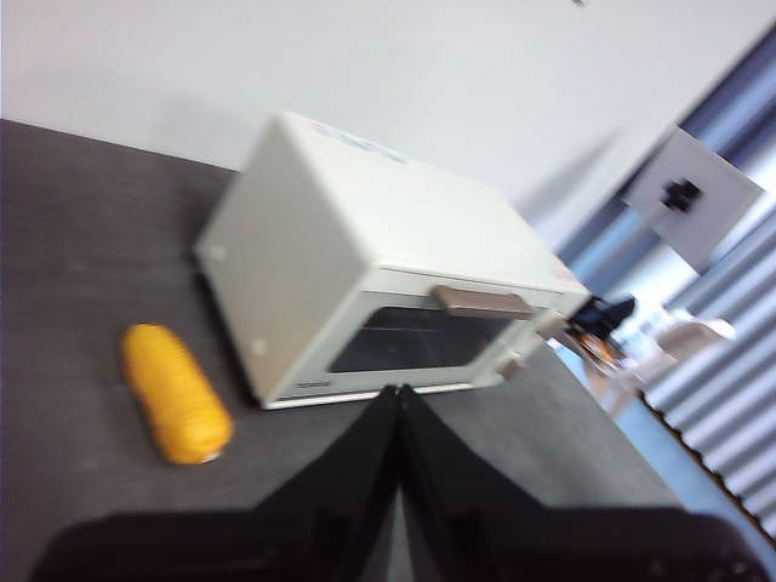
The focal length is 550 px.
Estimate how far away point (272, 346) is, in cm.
46.8
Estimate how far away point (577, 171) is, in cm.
131.8
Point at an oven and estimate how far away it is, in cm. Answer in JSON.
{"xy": [365, 279], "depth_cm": 40.8}
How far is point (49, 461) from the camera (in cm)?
37.1
